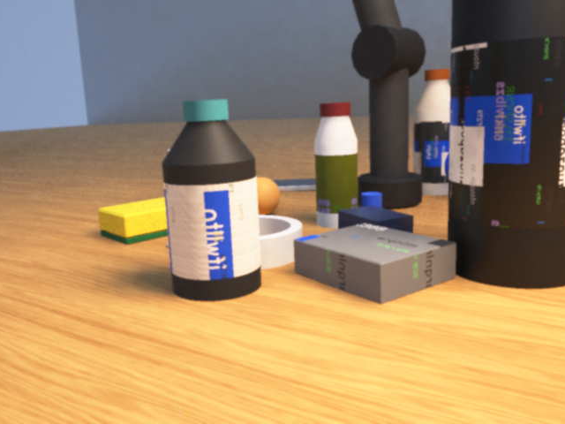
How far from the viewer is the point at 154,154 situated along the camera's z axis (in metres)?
1.525

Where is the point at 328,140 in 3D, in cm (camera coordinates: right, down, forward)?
(4.4, -7.0, 52.4)

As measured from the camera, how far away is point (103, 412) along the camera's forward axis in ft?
0.740

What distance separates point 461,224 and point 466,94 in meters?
0.087

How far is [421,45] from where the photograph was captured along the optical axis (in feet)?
2.018

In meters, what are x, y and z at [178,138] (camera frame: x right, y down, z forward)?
(-0.068, -0.049, 0.352)

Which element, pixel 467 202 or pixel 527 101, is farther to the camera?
pixel 467 202

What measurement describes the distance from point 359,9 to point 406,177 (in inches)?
7.71

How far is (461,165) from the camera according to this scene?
0.368 m

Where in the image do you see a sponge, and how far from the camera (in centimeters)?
[134, 221], 50.8 centimeters

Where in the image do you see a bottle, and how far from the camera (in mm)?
(211, 208), 339 mm

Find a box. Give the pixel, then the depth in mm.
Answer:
(375, 261), 336 mm

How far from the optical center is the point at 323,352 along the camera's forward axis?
27.4 centimetres

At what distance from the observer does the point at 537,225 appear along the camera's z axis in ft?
1.133

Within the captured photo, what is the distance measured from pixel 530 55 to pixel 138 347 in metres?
0.282

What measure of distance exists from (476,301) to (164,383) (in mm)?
196

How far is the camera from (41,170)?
1232mm

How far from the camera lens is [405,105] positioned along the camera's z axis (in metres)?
0.615
